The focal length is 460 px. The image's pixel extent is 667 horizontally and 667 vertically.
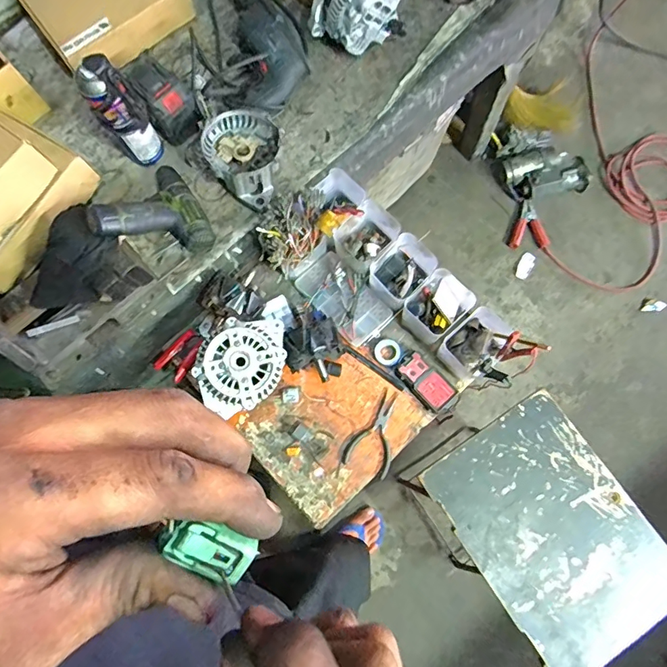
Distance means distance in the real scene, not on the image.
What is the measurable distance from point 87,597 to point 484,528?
2.444ft

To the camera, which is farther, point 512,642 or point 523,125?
point 523,125

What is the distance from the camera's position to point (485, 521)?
2.525 feet

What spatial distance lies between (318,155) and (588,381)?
105.6cm

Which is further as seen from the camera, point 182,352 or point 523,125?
point 523,125

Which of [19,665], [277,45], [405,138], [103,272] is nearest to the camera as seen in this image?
[19,665]

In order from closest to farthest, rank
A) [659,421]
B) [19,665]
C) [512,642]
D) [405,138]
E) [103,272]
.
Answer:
[19,665] < [103,272] < [405,138] < [512,642] < [659,421]

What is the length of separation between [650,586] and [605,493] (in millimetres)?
152

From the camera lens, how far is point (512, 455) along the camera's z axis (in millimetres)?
791

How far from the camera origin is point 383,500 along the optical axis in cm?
129.6

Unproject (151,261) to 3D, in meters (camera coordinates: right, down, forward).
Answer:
(-0.334, -0.132, 0.840)

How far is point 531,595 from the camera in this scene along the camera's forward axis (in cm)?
74.6

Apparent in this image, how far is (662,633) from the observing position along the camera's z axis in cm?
129.5

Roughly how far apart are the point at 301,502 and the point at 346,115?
73.6 cm

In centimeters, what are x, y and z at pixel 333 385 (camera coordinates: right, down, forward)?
(0.1, 9.8, 85.1)

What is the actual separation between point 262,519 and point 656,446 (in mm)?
1552

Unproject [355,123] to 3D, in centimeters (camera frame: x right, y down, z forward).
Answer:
(4.3, -41.0, 89.1)

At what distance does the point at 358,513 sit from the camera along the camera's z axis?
4.146 ft

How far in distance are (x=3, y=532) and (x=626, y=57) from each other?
212.8 cm

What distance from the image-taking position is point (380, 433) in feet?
2.713

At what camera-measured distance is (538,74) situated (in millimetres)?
1641

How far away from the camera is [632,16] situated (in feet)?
5.201

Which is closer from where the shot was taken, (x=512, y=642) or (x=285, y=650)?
(x=285, y=650)
